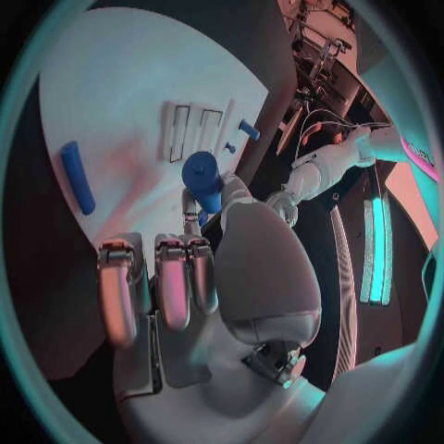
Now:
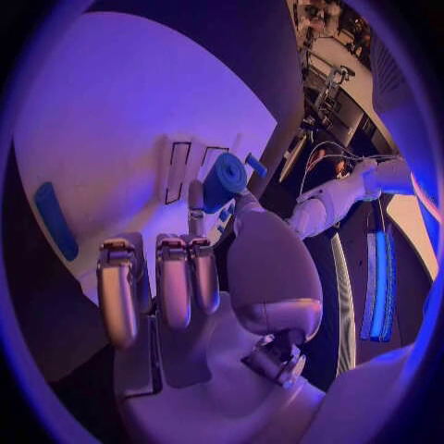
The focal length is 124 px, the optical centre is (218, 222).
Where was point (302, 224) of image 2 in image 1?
[297, 187]
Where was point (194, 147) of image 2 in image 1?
[193, 110]
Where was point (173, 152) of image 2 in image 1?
[176, 114]
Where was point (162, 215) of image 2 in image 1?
[166, 175]
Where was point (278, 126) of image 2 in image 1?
[271, 95]
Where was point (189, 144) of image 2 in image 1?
[188, 108]
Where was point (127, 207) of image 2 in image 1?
[136, 165]
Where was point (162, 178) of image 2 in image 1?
[166, 138]
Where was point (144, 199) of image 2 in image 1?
[151, 158]
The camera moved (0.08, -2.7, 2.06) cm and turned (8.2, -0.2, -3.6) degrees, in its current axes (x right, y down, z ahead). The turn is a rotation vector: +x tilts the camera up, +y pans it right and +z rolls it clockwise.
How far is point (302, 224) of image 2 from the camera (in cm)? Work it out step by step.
Same point in image 1: (297, 187)
Lens distortion: too large to triangulate
Depth ≈ 30.3 cm
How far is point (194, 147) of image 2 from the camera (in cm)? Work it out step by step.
Same point in image 1: (193, 110)
Lens distortion: too large to triangulate
Depth ≈ 10.4 cm
